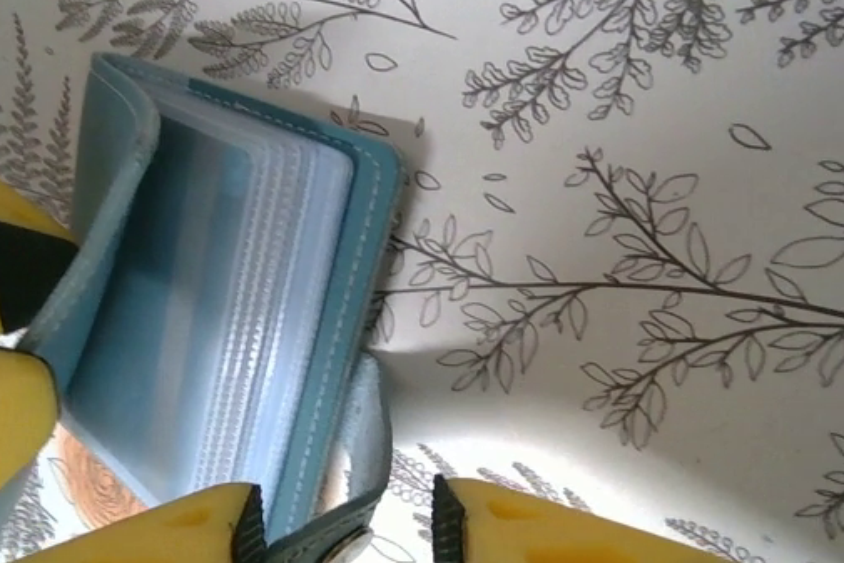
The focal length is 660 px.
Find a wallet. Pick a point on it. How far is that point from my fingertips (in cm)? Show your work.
Where the fingertips would meet: pixel (349, 510), depth ≈ 9.3 cm
Wallet: pixel (199, 328), depth ≈ 13.2 cm
Ahead = object depth - fingertip depth = 13.2 - 9.3 = 3.9 cm
Right of the fingertips ≈ -3.0 cm
Down from the fingertips ≈ -2.2 cm
Straight-line distance = √(ahead² + right² + down²) = √(3.9² + (-3.0)² + (-2.2)²) = 5.4 cm
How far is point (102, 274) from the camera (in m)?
0.127
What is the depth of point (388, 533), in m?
0.135
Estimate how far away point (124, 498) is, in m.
0.183
